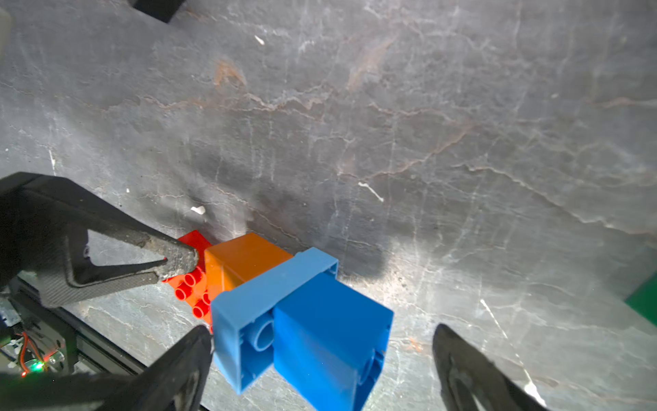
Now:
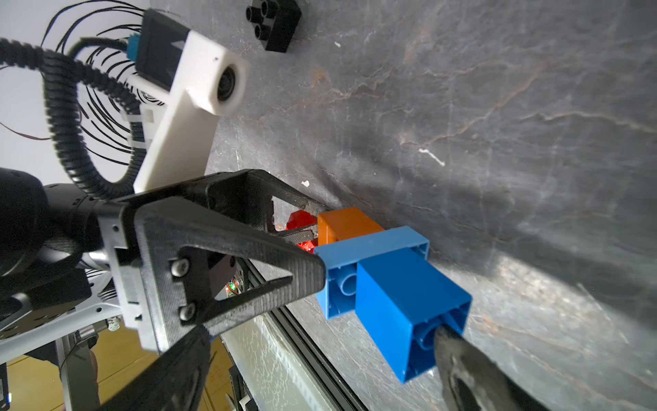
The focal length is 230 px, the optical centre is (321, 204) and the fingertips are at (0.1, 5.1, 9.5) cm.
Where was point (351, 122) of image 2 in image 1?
[275, 141]
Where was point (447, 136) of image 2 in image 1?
[388, 173]
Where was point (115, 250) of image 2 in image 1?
out of view
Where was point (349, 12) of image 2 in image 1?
[279, 7]
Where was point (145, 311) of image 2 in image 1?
out of view
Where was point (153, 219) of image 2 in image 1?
out of view
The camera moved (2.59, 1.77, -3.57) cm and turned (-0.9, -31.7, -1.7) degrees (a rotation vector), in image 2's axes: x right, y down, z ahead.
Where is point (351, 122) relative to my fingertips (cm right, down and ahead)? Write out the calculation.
Same point in image 1: (275, 141)
Lens distortion: small
With the camera's turn undone = (275, 141) rotated by (0.9, 31.7, 1.7) degrees = (409, 134)
Parallax in x = 409 - 351 = 58 px
Pixels from centre = 409 - 321 = 88 px
Depth = (focal length * move right - pixels from centre * move ahead) / parallax = (230 * 2.59 - 88 * (-3.57)) / 58 = (595.7 - (-314.16)) / 58 = 909.86 / 58 = 15.7 cm
Right of the camera ~ 2.0 cm
Down from the camera ~ -5.2 cm
Offset = (right, down, depth) - fingertips = (2.0, -5.2, 15.7) - (0.1, 5.1, 9.5) = (1.9, -10.3, 6.2) cm
Between the fingers? no
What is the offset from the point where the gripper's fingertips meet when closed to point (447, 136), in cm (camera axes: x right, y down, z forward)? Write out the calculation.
Same point in image 1: (388, 173)
Lens distortion: small
With the camera's turn undone = (388, 173) rotated by (0.9, 31.7, 1.7) degrees = (578, 160)
Parallax in x = 578 - 447 = 131 px
Pixels from centre = 578 - 321 = 257 px
Depth = (focal length * move right - pixels from centre * move ahead) / parallax = (230 * 2.59 - 257 * (-3.57)) / 131 = (595.7 - (-917.49)) / 131 = 1513.19 / 131 = 11.6 cm
Right of the camera ~ 6.4 cm
Down from the camera ~ -3.2 cm
Offset = (right, down, depth) - fingertips = (6.4, -3.2, 11.6) - (0.1, 5.1, 9.5) = (6.3, -8.3, 2.1) cm
Between the fingers? no
